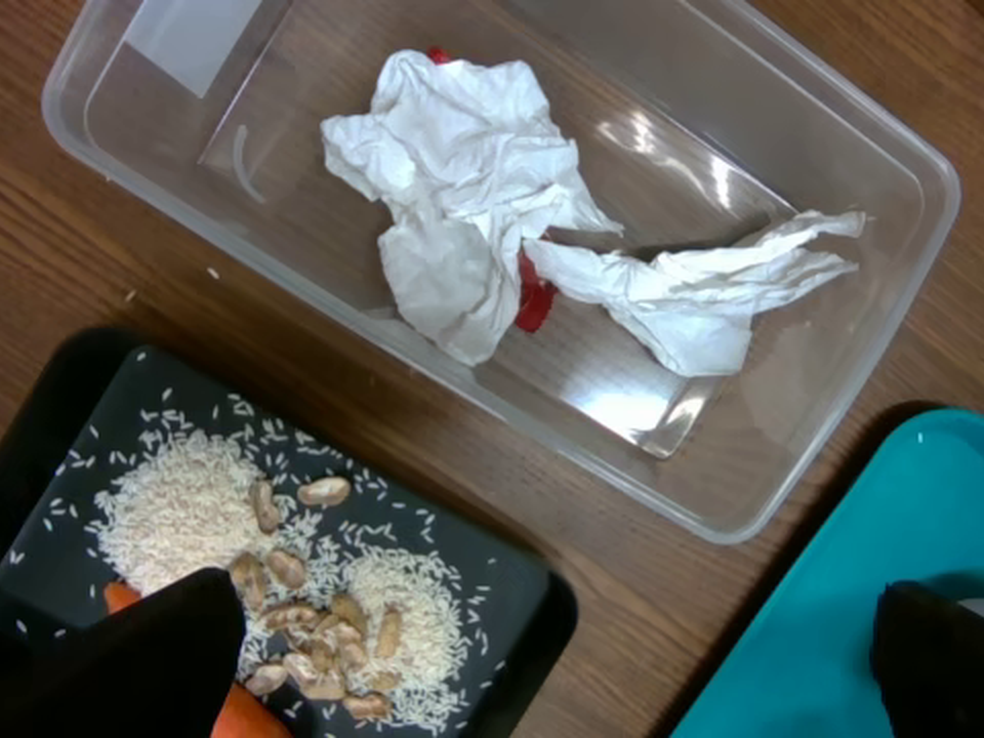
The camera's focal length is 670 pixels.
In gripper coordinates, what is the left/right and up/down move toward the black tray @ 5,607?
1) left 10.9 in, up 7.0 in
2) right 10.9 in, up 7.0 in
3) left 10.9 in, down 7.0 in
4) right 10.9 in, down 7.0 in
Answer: 3)
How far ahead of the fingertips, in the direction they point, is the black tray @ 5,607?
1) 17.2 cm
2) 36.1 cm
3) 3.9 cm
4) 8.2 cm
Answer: 1)
